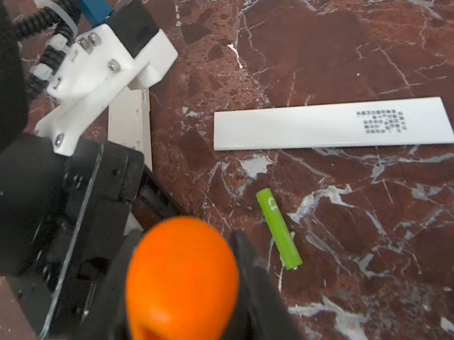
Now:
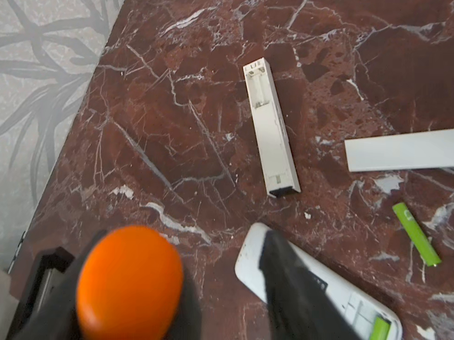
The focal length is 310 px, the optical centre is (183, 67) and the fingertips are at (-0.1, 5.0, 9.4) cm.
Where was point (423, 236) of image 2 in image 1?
[286, 231]
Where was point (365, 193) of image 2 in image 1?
[228, 177]
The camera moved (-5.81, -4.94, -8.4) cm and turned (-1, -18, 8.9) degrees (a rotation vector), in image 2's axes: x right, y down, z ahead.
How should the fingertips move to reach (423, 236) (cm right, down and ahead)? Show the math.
In image 1: (286, 231)
Lens distortion: small, but non-square pixels can throw off triangulation
Depth: about 24.4 cm
Right of the camera: about 19.0 cm
Down from the camera: about 12.5 cm
Offset = (right, down, depth) - fingertips = (19.0, 12.5, 24.4) - (-0.1, 5.0, 9.4) = (19.1, 7.5, 15.0) cm
Would closing now pinch that exact spot? no
